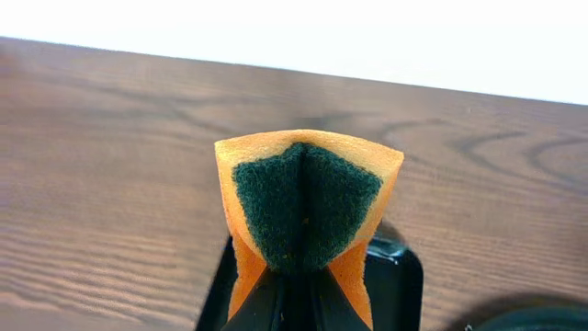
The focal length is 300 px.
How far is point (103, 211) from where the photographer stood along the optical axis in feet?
1.095

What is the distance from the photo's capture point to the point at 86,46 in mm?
452

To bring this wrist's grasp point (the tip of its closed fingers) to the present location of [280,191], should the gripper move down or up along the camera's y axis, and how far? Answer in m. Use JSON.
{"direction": "up", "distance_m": 0.027}

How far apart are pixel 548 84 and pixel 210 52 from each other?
478 millimetres

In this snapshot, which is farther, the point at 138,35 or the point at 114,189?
the point at 138,35

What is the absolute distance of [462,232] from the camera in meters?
0.336

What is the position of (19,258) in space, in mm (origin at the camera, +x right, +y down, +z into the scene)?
(-288, 96, 307)

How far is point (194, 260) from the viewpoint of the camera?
0.312 metres

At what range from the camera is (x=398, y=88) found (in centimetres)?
43.1

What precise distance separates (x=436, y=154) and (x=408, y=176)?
0.054 metres

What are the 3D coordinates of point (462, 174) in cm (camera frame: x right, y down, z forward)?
(20.7, 1.0, 37.0)

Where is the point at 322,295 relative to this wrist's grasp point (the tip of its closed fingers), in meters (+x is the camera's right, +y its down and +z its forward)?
(0.007, -0.004, -0.028)

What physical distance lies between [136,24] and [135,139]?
0.166 meters

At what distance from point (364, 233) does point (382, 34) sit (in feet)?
1.147

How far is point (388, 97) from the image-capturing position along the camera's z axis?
423 millimetres

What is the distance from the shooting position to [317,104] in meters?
0.413

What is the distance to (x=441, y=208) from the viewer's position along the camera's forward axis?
34.9cm

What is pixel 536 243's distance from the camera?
0.333 m

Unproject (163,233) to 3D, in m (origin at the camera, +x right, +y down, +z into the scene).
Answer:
(-0.145, 0.073, 0.324)

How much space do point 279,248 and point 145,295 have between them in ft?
0.931

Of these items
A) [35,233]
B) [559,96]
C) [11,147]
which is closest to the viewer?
[35,233]

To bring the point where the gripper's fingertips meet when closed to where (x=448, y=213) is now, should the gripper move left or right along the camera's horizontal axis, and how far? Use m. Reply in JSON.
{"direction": "right", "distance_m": 0.178}

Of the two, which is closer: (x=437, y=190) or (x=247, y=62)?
(x=437, y=190)

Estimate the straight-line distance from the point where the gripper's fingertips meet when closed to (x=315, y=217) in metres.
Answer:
0.026

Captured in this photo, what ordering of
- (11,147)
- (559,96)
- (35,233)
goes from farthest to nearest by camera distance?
(559,96)
(11,147)
(35,233)

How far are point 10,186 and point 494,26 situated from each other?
1.948 ft
